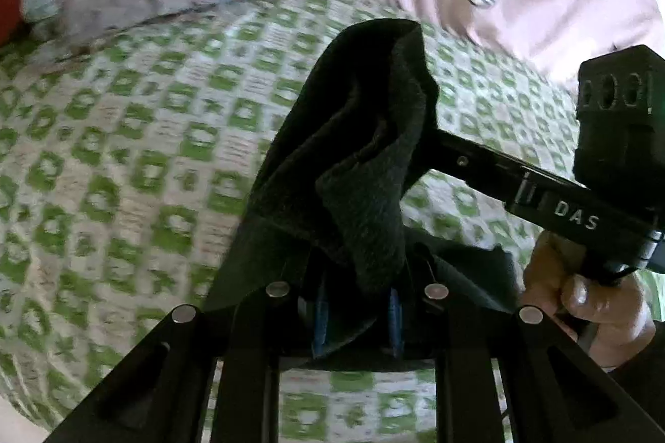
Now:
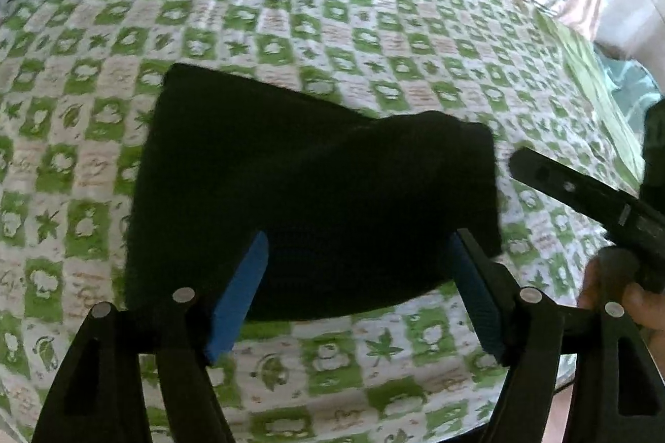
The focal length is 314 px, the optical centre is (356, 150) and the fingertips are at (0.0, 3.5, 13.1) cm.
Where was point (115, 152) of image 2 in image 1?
[236, 227]
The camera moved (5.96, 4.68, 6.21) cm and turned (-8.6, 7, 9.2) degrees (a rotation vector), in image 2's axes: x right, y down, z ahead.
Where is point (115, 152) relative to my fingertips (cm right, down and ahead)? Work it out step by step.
In image 1: (236, 227)
Lens distortion: too large to triangulate
Estimated depth ~ 19.1 cm
Right of the camera ~ -18.8 cm
Down from the camera ~ 0.2 cm
Offset = (right, down, depth) - fingertips = (-18.8, 0.2, 19.1) - (0.0, 3.5, 13.1) = (-18.8, -3.3, 6.0) cm
Is that point where the fingertips would close? no
